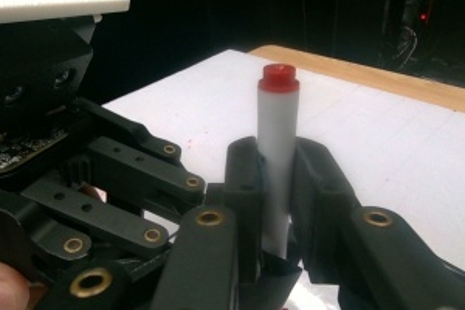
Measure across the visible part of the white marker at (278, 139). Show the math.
Actual span ≈ 5.5 cm
Edge pixels: (278, 64), (278, 254)
Span in pixels = 254 - 64 = 190 px
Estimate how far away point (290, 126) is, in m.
0.092
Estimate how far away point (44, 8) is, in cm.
8.9
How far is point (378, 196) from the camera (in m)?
0.288
